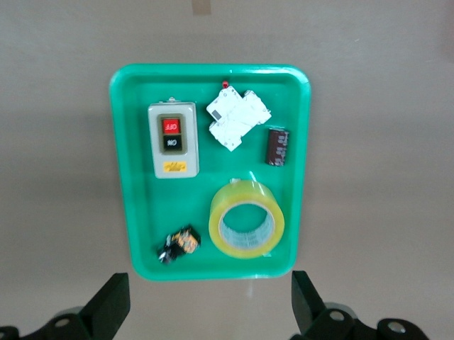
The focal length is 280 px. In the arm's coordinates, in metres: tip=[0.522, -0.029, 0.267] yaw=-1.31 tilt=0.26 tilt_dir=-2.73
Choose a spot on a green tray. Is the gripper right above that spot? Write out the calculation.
Green tray: pixel (159, 205)
Spot straight below the gripper: (215, 155)
Gap right in the image ≈ -0.089 m
Gap up in the image ≈ -0.079 m
Image right, in the arm's axes = (cos(yaw), sin(yaw)) = (cos(-1.31), sin(-1.31)) = (0.258, -0.966)
Image up, in the arm's axes = (-sin(yaw), cos(yaw)) = (0.966, 0.258)
Move = gap right · image right + gap up · image up = -0.089 · (0.258, -0.966) + (-0.079) · (0.966, 0.258) = (-0.099, 0.066) m
Target = tip + move = (0.522, -0.029) + (-0.099, 0.066) = (0.423, 0.037) m
Distance to move = √((-0.099)² + 0.066²) = 0.119 m
Lined up (within 0.02 m)? 0.119 ≥ 0.02, so no
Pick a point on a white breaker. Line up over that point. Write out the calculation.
White breaker: pixel (237, 115)
Spot straight below the gripper: (215, 155)
Gap right in the image ≈ 0.033 m
Gap up in the image ≈ 0.064 m
Image right, in the arm's axes = (cos(yaw), sin(yaw)) = (cos(-1.31), sin(-1.31)) = (0.258, -0.966)
Image up, in the arm's axes = (-sin(yaw), cos(yaw)) = (0.966, 0.258)
Move = gap right · image right + gap up · image up = 0.033 · (0.258, -0.966) + 0.064 · (0.966, 0.258) = (0.070, -0.015) m
Target = tip + move = (0.522, -0.029) + (0.070, -0.015) = (0.592, -0.044) m
Distance to move = √(0.070² + (-0.015)²) = 0.072 m
Lined up already (within 0.02 m)? 0.072 ≥ 0.02, so no
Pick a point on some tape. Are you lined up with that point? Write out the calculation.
Tape: pixel (250, 244)
Spot straight below the gripper: (215, 155)
Gap right in the image ≈ 0.049 m
Gap up in the image ≈ -0.133 m
Image right, in the arm's axes = (cos(yaw), sin(yaw)) = (cos(-1.31), sin(-1.31)) = (0.258, -0.966)
Image up, in the arm's axes = (-sin(yaw), cos(yaw)) = (0.966, 0.258)
Move = gap right · image right + gap up · image up = 0.049 · (0.258, -0.966) + (-0.133) · (0.966, 0.258) = (-0.116, -0.082) m
Target = tip + move = (0.522, -0.029) + (-0.116, -0.082) = (0.406, -0.111) m
Distance to move = √((-0.116)² + (-0.082)²) = 0.142 m
Lined up (within 0.02 m)? 0.142 ≥ 0.02, so no
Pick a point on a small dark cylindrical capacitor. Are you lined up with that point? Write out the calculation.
Small dark cylindrical capacitor: pixel (278, 136)
Spot straight below the gripper: (215, 155)
Gap right in the image ≈ 0.090 m
Gap up in the image ≈ 0.033 m
Image right, in the arm's axes = (cos(yaw), sin(yaw)) = (cos(-1.31), sin(-1.31)) = (0.258, -0.966)
Image up, in the arm's axes = (-sin(yaw), cos(yaw)) = (0.966, 0.258)
Move = gap right · image right + gap up · image up = 0.090 · (0.258, -0.966) + 0.033 · (0.966, 0.258) = (0.055, -0.078) m
Target = tip + move = (0.522, -0.029) + (0.055, -0.078) = (0.577, -0.107) m
Distance to move = √(0.055² + (-0.078)²) = 0.095 m
Lined up (within 0.02 m)? 0.095 ≥ 0.02, so no
